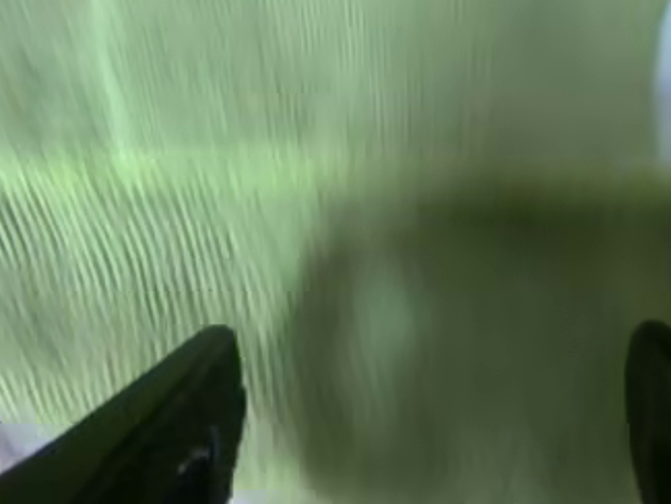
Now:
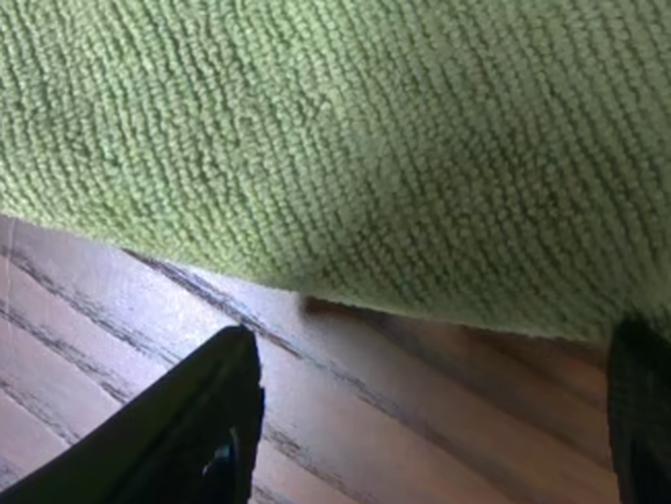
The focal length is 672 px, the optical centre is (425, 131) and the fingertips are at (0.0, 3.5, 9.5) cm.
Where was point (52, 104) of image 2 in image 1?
[45, 329]
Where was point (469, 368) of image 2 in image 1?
out of view
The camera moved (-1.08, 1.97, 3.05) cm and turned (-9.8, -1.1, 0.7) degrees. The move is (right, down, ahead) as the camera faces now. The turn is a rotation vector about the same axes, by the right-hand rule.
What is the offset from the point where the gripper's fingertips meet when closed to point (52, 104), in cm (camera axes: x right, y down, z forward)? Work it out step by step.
In image 1: (45, 329)
Lens distortion: small
With the camera's turn undone = (45, 329) rotated by (9.8, 1.1, -0.7) degrees = (76, 212)
Shift in y = 212 − 104 = 108 px
Pixels from centre = 212 − 131 = 81 px
Depth = (focal length × move down − pixels from centre × move ahead) ÷ shift = (672 × 1.97 − 81 × 3.05) ÷ 108 = (1323.84 − 247.05) ÷ 108 = 1076.79 ÷ 108 = 10.0 cm
Right of the camera = (x − centre x) × depth ÷ focal length = (52 − 425) × 10.0 ÷ 672 = -5.6 cm
Down from the camera = (y − centre y) × depth ÷ focal length = (104 − 131) × 10.0 ÷ 672 = -0.4 cm
From the fingertips = (right, down, depth) − fingertips = (-5.6, -0.4, 10.0) − (0.0, 3.5, 9.5) = (-5.6, -3.9, 0.5) cm
Is that point where the fingertips would close? no
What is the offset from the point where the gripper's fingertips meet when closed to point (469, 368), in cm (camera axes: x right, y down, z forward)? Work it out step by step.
In image 1: out of view, so can't triangulate
Depth ≈ 10.8 cm
Right of the camera = (x − centre x) × depth ÷ focal length = (469 − 425) × 10.8 ÷ 672 = 0.7 cm
Down from the camera = (y − centre y) × depth ÷ focal length = (368 − 131) × 10.8 ÷ 672 = 3.8 cm
From the fingertips = (right, down, depth) − fingertips = (0.7, 3.8, 10.8) − (0.0, 3.5, 9.5) = (0.7, 0.3, 1.3) cm
Is that point where the fingertips would close? maybe
